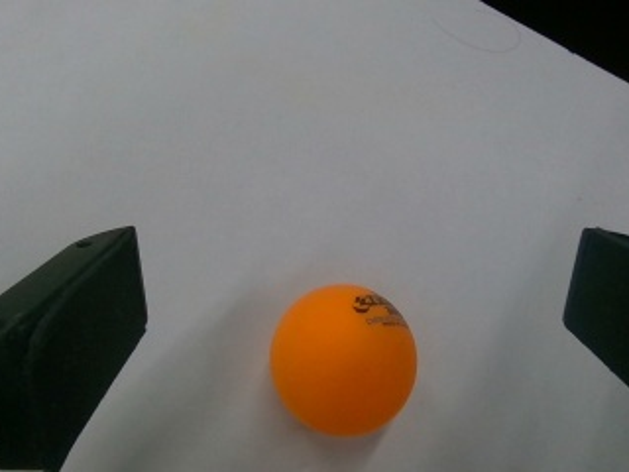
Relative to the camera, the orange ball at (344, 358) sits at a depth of 10.4 cm.
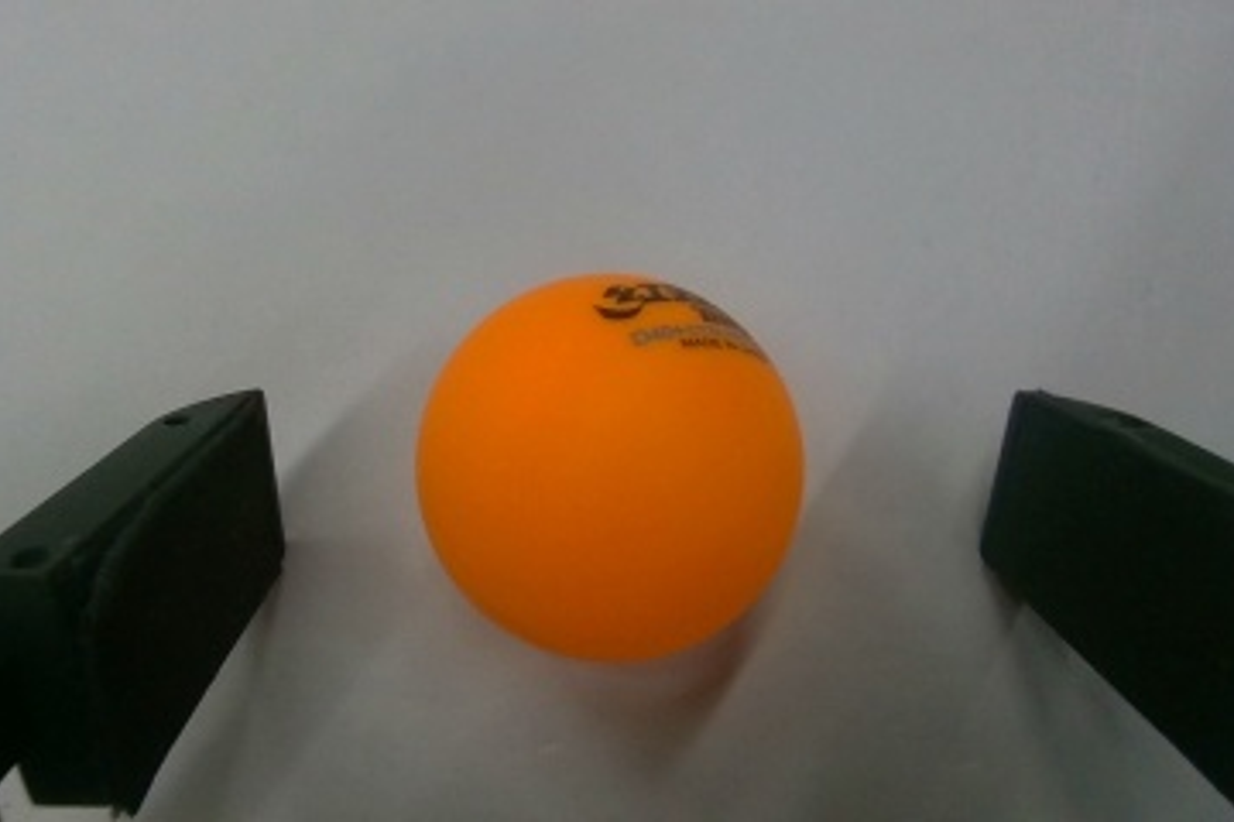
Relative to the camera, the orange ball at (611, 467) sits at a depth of 6.5 cm.
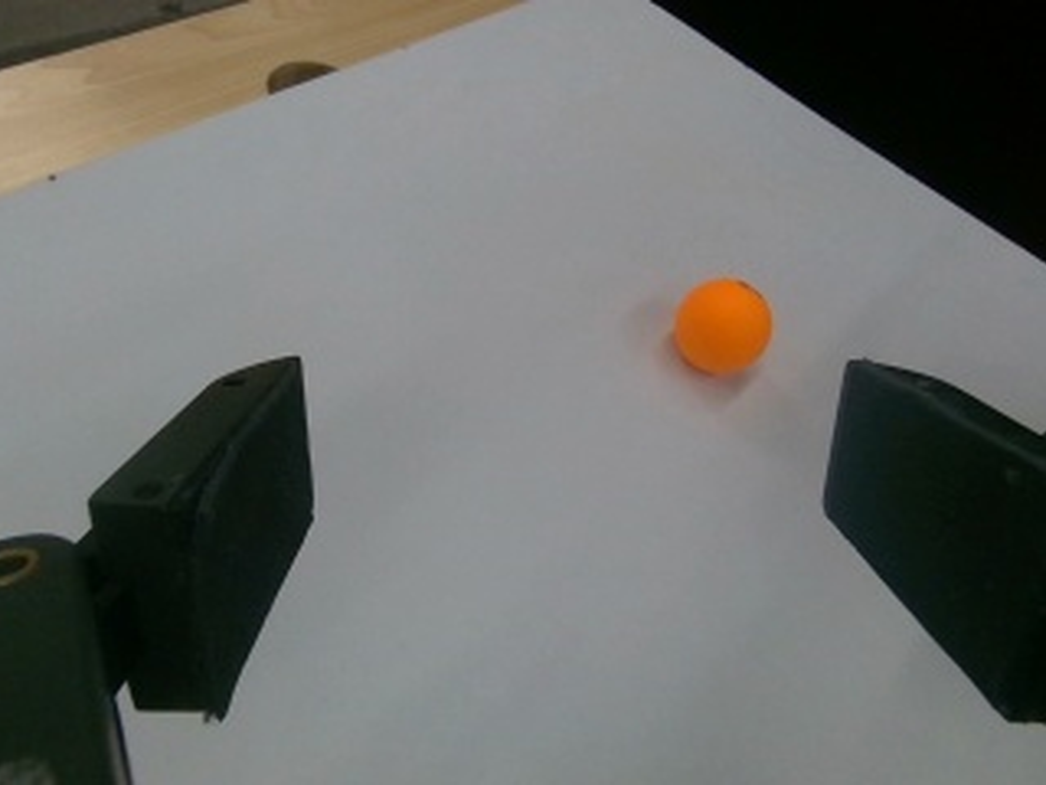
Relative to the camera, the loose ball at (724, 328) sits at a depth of 29.1 cm.
